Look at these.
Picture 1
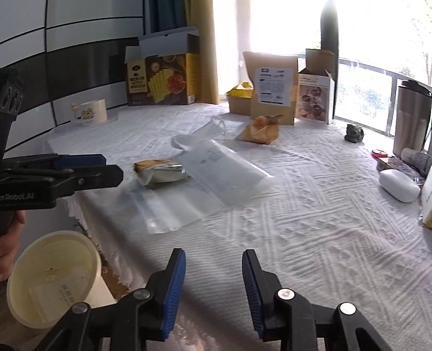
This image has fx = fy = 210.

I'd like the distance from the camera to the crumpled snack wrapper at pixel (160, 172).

21.5 cm

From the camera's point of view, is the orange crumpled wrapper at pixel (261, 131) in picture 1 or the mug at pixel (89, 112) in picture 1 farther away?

the mug

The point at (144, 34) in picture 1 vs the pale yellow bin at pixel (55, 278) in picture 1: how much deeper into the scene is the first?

61.3 cm

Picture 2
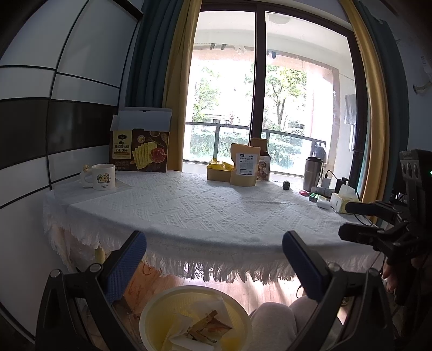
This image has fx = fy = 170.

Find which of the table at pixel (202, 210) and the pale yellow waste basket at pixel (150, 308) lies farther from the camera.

the table

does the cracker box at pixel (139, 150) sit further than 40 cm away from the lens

yes

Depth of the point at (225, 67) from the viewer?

201.5 cm

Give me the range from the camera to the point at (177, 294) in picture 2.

32.7 cm

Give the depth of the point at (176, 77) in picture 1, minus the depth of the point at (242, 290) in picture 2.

-18.5 cm

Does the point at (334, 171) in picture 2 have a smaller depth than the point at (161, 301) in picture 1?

no

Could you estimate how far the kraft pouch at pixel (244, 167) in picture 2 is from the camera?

72.3 cm

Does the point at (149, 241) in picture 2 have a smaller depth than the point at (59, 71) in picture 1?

yes

